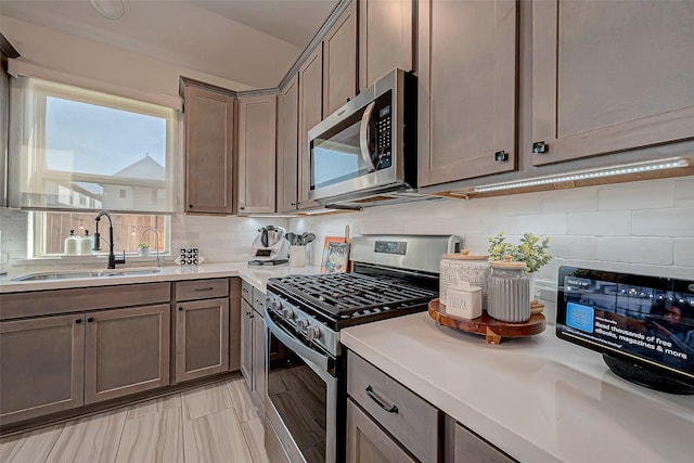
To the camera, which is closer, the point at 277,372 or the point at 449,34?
the point at 449,34

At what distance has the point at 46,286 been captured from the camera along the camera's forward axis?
5.68ft

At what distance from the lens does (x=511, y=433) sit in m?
0.46

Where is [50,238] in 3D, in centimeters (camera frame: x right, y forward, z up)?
(-233, 227, -5)

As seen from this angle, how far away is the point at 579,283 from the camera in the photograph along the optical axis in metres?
0.72

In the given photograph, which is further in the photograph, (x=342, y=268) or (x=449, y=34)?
(x=342, y=268)

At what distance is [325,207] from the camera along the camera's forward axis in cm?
194

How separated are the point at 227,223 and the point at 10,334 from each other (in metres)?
1.60

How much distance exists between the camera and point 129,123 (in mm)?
2543

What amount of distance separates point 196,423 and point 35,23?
3164mm

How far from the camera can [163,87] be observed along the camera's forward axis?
2.60m

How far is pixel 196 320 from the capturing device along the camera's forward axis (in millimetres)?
2195

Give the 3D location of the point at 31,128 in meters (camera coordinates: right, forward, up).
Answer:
(-2.37, 2.17, 0.78)

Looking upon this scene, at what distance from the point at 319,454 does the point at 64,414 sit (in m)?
1.92

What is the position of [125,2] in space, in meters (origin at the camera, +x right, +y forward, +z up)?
(-1.80, 2.34, 1.85)

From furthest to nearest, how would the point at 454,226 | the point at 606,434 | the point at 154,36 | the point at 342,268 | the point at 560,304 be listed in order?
1. the point at 154,36
2. the point at 342,268
3. the point at 454,226
4. the point at 560,304
5. the point at 606,434

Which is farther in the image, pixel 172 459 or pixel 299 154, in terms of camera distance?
pixel 299 154

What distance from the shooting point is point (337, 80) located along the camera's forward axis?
5.44 feet

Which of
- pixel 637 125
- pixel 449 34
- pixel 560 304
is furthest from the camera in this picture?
pixel 449 34

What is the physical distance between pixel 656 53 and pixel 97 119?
10.9ft

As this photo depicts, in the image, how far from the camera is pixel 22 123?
213cm

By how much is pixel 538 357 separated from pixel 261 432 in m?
1.71

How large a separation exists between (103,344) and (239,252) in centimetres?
129
